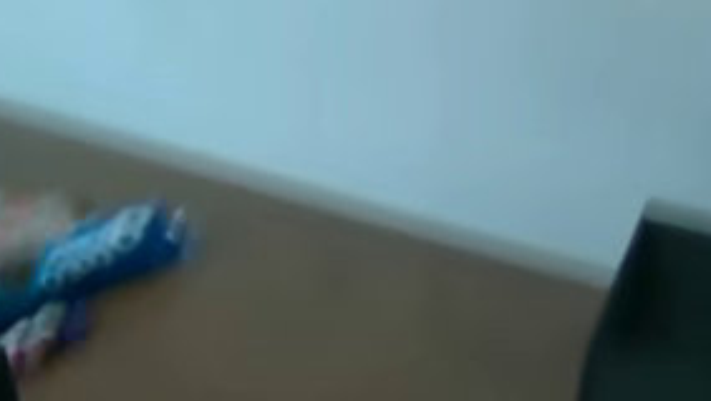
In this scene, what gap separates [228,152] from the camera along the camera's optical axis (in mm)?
841

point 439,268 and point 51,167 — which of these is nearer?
point 439,268

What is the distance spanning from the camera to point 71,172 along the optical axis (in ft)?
2.662

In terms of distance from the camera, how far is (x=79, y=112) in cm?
92.9

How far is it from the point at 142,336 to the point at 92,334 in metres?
0.033

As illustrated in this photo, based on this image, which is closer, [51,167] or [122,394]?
[122,394]

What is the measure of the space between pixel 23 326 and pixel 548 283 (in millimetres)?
384

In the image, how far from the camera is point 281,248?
69.2 centimetres

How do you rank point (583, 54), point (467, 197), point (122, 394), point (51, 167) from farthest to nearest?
point (51, 167) > point (467, 197) > point (583, 54) > point (122, 394)

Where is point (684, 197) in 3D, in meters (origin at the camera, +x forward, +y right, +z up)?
(0.632, 0.259, 0.002)

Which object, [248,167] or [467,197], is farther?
[248,167]

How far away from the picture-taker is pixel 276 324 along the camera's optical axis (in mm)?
588

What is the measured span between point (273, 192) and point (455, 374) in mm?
312

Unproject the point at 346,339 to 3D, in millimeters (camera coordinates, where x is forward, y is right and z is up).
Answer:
(576, -5, -93)

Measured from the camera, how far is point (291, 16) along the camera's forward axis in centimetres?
76.1

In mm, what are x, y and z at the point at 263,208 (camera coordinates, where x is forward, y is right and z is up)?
(762, -83, -5)

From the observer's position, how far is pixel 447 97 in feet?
2.323

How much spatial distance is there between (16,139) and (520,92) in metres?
0.537

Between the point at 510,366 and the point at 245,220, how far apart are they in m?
0.285

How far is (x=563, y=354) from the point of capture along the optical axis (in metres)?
0.573

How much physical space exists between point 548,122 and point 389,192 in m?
0.167

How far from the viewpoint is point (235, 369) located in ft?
1.775

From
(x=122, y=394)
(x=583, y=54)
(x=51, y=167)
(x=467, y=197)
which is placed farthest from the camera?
(x=51, y=167)
